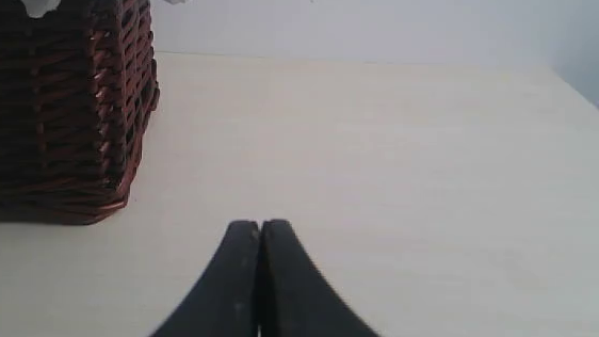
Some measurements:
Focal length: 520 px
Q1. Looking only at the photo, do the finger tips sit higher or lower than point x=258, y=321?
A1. higher

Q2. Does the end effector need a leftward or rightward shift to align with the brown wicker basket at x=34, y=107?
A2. left

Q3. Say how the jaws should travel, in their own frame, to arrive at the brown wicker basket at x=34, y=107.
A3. left: 15.5 cm, down: 5.3 cm, forward: 25.2 cm

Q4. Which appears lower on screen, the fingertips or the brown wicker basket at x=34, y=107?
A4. the fingertips

